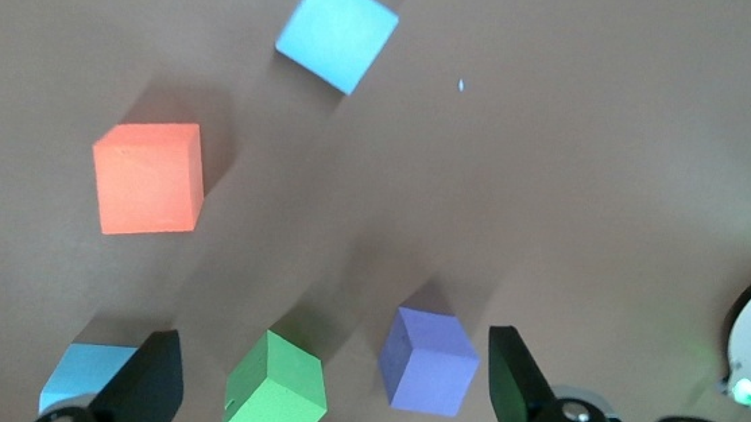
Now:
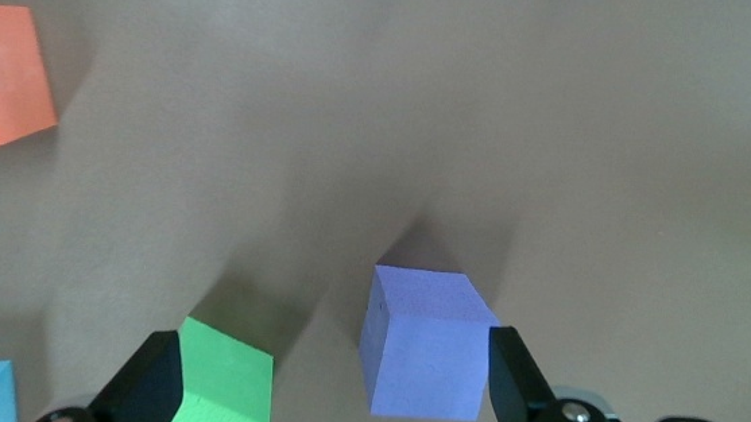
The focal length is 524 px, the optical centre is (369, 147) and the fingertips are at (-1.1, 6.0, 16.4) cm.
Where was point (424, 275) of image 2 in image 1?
[430, 316]
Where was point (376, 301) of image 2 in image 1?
[399, 332]
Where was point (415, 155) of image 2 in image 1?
[436, 238]
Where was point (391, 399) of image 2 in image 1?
[405, 398]
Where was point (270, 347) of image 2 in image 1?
[319, 354]
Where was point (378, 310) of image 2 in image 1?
[401, 339]
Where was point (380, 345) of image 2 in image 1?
[403, 363]
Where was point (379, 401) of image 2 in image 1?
[397, 399]
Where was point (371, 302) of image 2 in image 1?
[393, 331]
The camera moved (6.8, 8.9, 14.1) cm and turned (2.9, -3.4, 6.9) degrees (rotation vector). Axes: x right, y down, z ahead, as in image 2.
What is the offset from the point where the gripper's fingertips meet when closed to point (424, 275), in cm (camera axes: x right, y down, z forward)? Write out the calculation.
Match in image 1: (430, 316)
Lens distortion: small
With the camera's turn undone = (430, 316) rotated by (-2.9, 3.4, -6.9) degrees = (485, 337)
Shift in y = 337 − 275 = 62 px
Pixels from centre = 337 − 147 = 190 px
Depth = (focal length × move down − pixels from centre × move ahead) ÷ shift = (524 × 8.9 − 190 × 14.1) ÷ 62 = (4663.6 − 2679) ÷ 62 = 1984.6 ÷ 62 = 32.0 cm
Right of the camera = (x − centre x) × depth ÷ focal length = (424 − 369) × 32.0 ÷ 524 = 3.4 cm
Down from the camera = (y − centre y) × depth ÷ focal length = (275 − 147) × 32.0 ÷ 524 = 7.8 cm
From the fingertips = (right, down, depth) − fingertips = (3.4, 7.8, 32.0) − (-1.1, 6.0, 16.4) = (4.5, 1.8, 15.6) cm
Between the fingers? no
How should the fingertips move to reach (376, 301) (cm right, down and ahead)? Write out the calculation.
Match in image 1: (399, 332)
Lens distortion: small
With the camera's turn undone = (399, 332) rotated by (-2.9, 3.4, -6.9) degrees = (455, 357)
Shift in x = 455 − 376 = 79 px
Pixels from centre = 455 − 369 = 86 px
Depth = (focal length × move right − pixels from centre × move ahead) ÷ shift = (524 × 6.8 − 86 × 14.1) ÷ 79 = (3563.2 − 1212.6) ÷ 79 = 2350.6 ÷ 79 = 29.8 cm
Right of the camera = (x − centre x) × depth ÷ focal length = (376 − 369) × 29.8 ÷ 524 = 0.4 cm
Down from the camera = (y − centre y) × depth ÷ focal length = (301 − 147) × 29.8 ÷ 524 = 8.8 cm
From the fingertips = (right, down, depth) − fingertips = (0.4, 8.8, 29.8) − (-1.1, 6.0, 16.4) = (1.5, 2.8, 13.4) cm
Between the fingers? no
